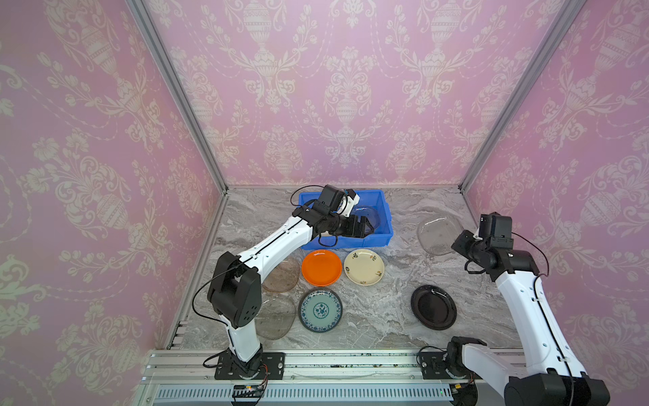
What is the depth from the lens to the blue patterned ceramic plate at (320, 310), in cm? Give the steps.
True size ≈ 15.2 cm
Opposite edges: (298, 310), (342, 310)
Apparent size = 342 − 298 = 44 px
Focal length ≈ 250 px
Depth = focal length × true size / apparent size = 250 × 15.2 / 44 = 86.4 cm
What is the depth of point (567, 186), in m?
0.737
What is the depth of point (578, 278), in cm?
69.2
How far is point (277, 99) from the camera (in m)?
0.932
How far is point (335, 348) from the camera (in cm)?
79.0
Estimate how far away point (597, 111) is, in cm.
65.4
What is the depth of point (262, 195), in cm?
121.3
